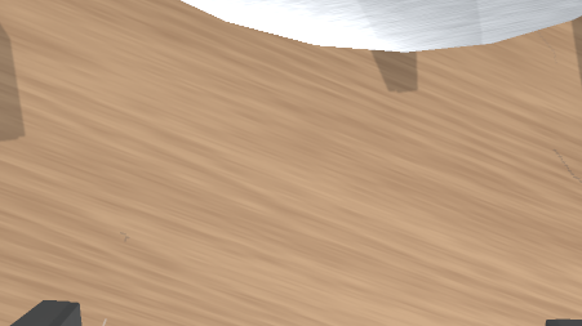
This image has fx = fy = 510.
**distance from camera to the surface at (x=550, y=306) in centimetres? Number only.**
15.4

**For this image, is the surface at (x=547, y=161) less than 11 cm away from the camera? (Y/N)**
N.

**How far does the camera sit from the surface at (x=475, y=148) in centimetres? Number only.**
14.8

**What's the length of the vector from the surface at (x=500, y=144) to the surface at (x=115, y=195) in centimetres? Number only.**
11.1

